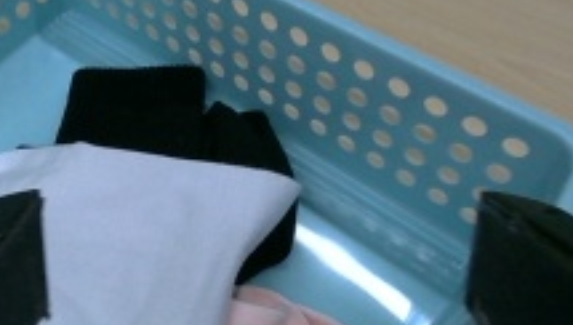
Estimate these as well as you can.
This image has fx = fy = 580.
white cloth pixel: (134, 227)
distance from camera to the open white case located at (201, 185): No open white case in view.
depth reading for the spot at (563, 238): 8.1 cm.
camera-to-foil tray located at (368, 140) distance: Not in this picture.
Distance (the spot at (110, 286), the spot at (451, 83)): 14.3 cm.
